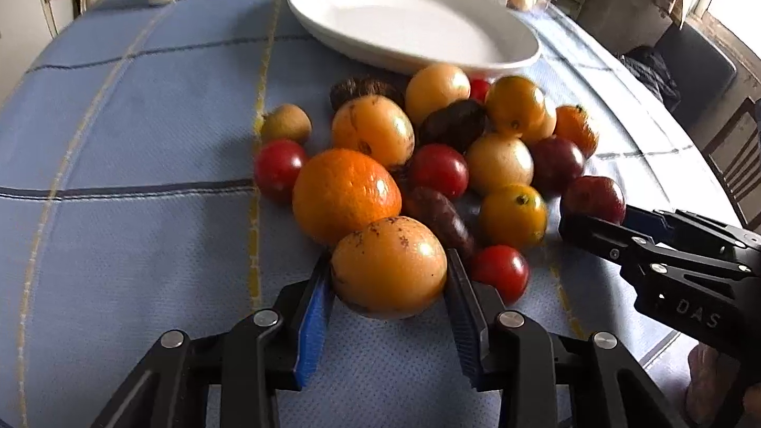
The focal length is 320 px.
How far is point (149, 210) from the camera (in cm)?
14.1
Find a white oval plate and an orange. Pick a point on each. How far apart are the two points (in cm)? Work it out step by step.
White oval plate: at (398, 20), depth ≈ 32.0 cm
Orange: at (342, 189), depth ≈ 12.2 cm
Gap across the image ≈ 17.5 cm
Depth gap = 32.0 - 12.2 = 19.8 cm
Distance = √(gap across the image² + depth gap²) = √(17.5² + 19.8²) = 26.4 cm
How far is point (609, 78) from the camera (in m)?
0.37
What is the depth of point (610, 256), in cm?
12.7
